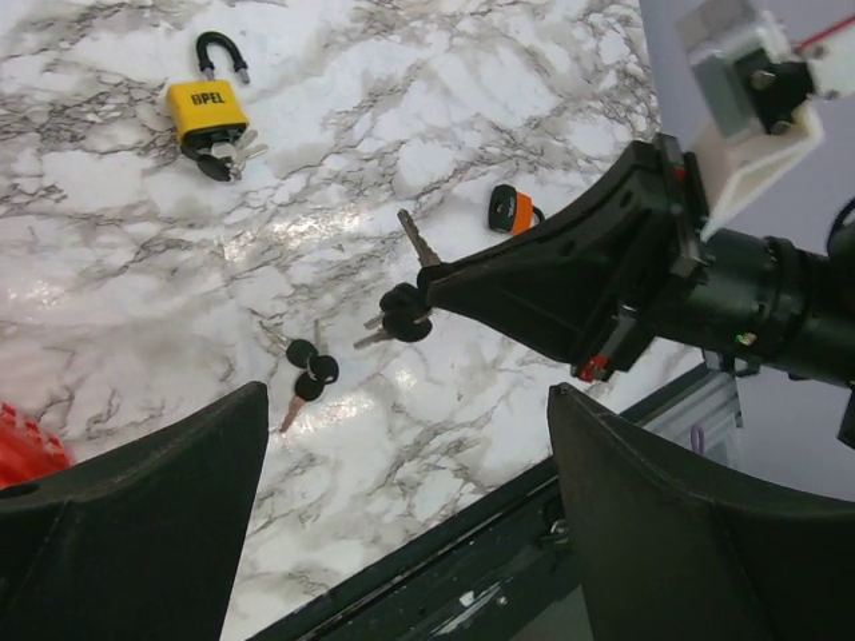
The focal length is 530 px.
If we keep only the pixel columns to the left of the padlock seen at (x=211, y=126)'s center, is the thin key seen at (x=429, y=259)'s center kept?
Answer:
No.
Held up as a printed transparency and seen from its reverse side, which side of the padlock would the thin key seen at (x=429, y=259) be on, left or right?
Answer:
Left.
